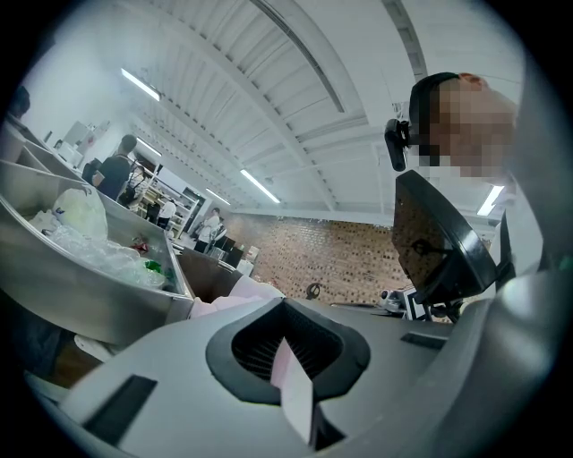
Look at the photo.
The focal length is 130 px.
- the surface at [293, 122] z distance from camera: 62.1 in
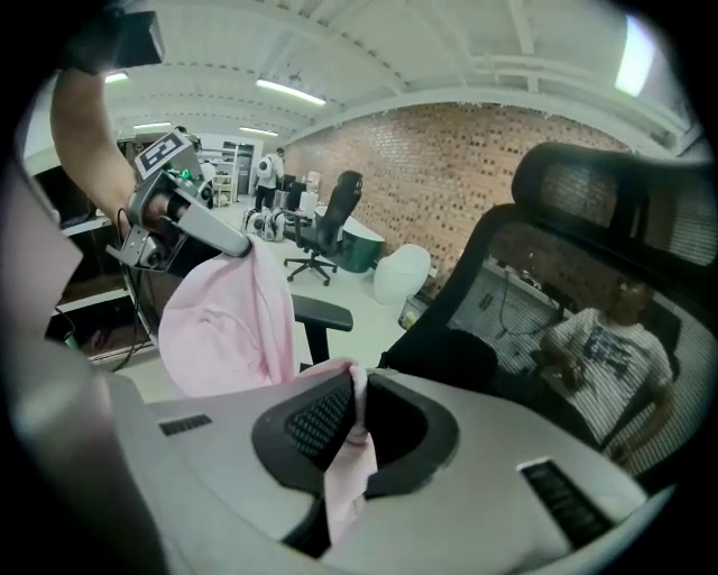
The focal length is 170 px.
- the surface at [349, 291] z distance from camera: 70.1 in
